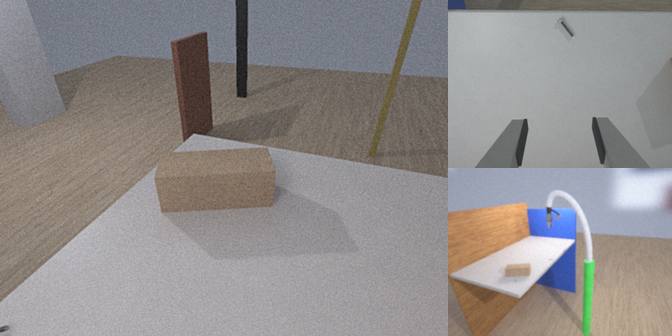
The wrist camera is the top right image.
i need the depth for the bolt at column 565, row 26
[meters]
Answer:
The depth is 0.376 meters.
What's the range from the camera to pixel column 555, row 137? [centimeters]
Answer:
54.3 centimeters from the camera.
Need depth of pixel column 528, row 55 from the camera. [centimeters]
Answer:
41.6 centimeters from the camera.
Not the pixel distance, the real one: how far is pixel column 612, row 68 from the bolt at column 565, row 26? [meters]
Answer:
Just about 0.150 meters.
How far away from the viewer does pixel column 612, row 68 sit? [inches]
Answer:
The depth is 16.9 inches.
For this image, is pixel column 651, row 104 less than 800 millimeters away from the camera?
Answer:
yes
